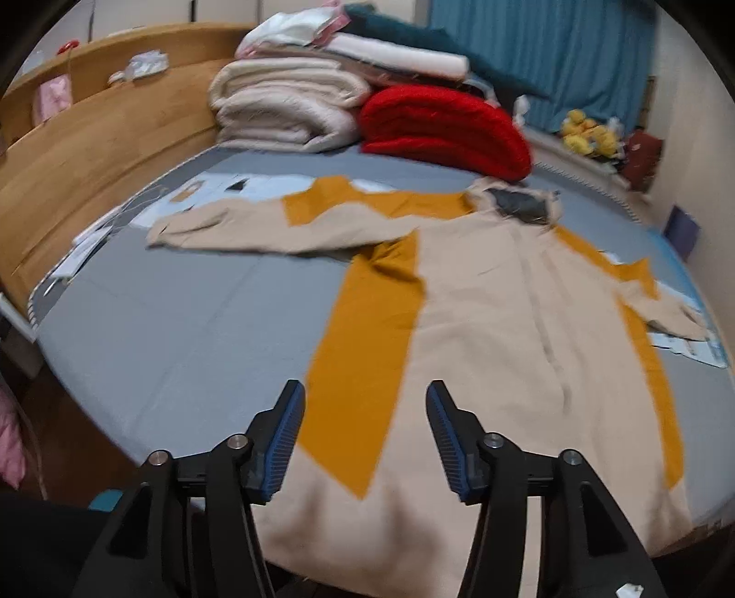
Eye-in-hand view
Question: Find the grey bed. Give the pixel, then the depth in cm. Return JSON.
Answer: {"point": [161, 331], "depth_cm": 32.9}

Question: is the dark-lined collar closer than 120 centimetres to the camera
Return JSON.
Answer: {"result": true}

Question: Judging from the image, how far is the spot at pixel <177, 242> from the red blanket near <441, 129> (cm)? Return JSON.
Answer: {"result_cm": 78.7}

